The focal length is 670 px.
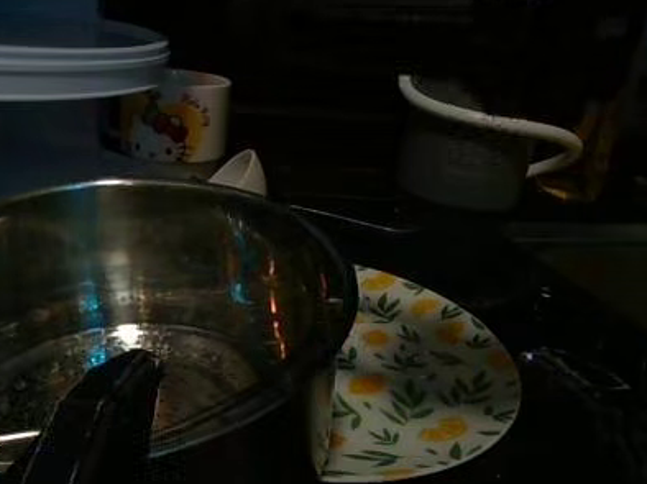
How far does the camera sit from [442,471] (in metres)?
0.253

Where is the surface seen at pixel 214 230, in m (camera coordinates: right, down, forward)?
(-0.043, -0.004, 0.262)

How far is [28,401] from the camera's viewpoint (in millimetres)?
237

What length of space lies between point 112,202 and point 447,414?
164 mm

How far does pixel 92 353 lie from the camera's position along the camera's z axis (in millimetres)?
261

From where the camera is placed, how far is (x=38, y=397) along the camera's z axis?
239mm

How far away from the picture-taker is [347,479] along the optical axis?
0.229 metres

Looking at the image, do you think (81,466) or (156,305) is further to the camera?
(156,305)

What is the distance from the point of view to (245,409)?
0.150 m

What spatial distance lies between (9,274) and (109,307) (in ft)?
0.135

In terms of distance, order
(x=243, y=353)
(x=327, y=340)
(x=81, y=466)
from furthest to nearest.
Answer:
1. (x=243, y=353)
2. (x=327, y=340)
3. (x=81, y=466)

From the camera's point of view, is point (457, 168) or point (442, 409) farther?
point (457, 168)

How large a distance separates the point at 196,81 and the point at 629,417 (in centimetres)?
48.7

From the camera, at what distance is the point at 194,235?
0.870ft

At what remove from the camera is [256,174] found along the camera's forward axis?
1.310ft

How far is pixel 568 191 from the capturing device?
0.653 meters

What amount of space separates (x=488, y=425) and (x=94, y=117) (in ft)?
1.293

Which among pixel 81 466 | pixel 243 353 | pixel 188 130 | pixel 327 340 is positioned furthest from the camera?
pixel 188 130

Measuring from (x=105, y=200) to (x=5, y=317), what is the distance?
0.058 metres

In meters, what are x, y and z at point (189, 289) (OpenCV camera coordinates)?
(-0.055, 0.019, 0.270)

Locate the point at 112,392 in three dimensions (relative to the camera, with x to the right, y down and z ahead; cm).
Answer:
(-2.8, 2.0, 8.6)

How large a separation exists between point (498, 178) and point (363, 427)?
34.2cm

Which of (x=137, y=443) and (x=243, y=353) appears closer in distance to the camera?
(x=137, y=443)
